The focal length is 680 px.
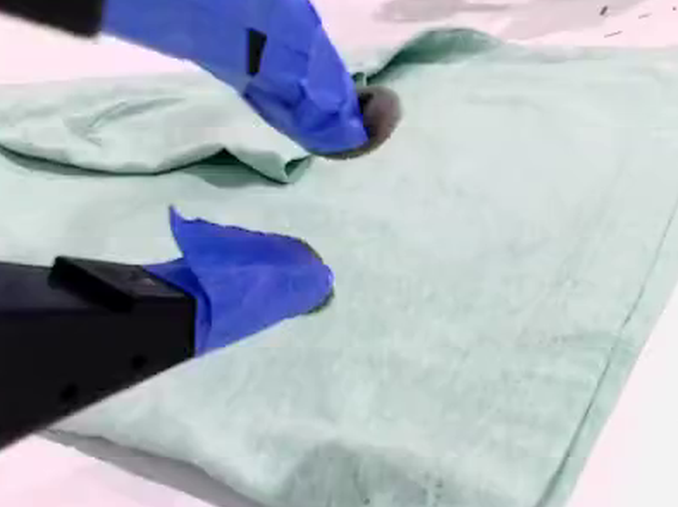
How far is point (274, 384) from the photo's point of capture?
22.6 centimetres

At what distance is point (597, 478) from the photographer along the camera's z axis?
18.1 centimetres

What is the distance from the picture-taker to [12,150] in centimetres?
42.9

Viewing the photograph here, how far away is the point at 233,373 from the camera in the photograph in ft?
0.76

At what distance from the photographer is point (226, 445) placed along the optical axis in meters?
0.21

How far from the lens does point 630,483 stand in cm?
17.8

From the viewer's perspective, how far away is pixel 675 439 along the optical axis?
0.613 feet
